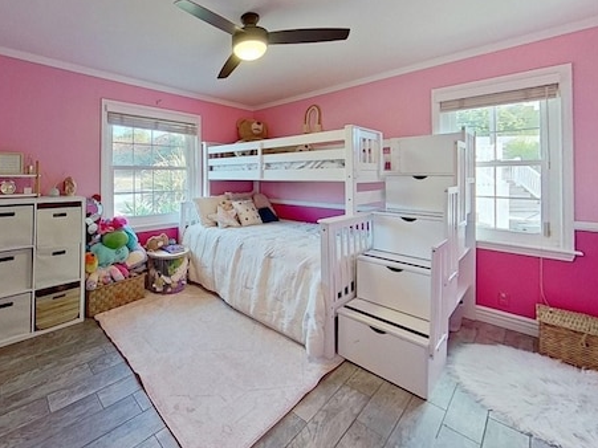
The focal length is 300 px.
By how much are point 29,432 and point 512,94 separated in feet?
13.0

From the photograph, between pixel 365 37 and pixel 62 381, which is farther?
pixel 365 37

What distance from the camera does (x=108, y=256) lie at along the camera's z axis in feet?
9.22

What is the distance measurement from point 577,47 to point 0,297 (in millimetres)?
4714

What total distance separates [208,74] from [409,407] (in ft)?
10.9

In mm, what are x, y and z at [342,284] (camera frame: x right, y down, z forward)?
(293, 435, 2283)

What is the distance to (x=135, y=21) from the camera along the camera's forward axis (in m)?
2.03

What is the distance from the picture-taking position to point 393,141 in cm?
258

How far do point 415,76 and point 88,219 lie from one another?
3516 millimetres

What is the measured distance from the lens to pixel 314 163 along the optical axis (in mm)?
2832

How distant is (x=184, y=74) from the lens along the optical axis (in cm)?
309

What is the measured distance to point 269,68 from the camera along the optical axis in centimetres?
304

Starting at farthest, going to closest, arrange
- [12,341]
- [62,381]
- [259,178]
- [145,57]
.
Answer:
[259,178] > [145,57] > [12,341] > [62,381]

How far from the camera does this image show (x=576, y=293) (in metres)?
2.61

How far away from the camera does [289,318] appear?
2386mm

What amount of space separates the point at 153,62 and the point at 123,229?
5.57 ft

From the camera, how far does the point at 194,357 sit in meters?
2.11

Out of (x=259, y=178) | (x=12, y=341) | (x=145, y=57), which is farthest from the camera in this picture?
(x=259, y=178)

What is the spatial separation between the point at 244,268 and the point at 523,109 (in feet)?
8.94

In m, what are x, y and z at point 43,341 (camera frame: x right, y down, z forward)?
(-2.04, 0.93, 2.19)

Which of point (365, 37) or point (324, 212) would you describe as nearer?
point (365, 37)

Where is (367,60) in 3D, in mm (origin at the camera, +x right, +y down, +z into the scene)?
(628, -1576, 2974)
